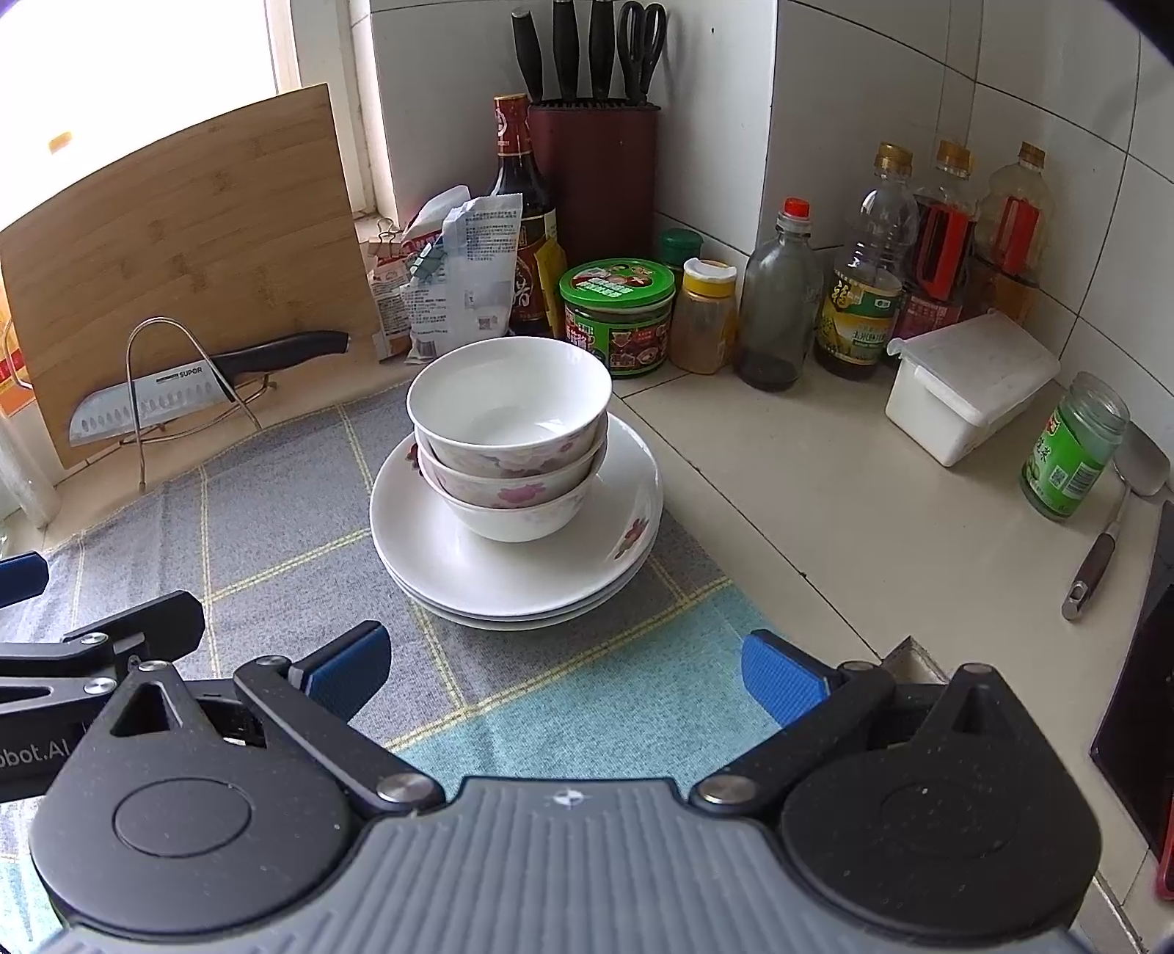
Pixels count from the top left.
Q: Measure the width of the green-lidded jar at (617, 303) from the image. Report lengths in metres. Round it. Number only.
A: 0.09
Q: Distance from camera: which is greater, the green-lidded jar at (617, 303) or the top plate at (462, 571)?
A: green-lidded jar
Q: What depth would a depth sensor at the camera report for the chopping board at (221, 227) (metres)? Round it. Number only.
A: 0.36
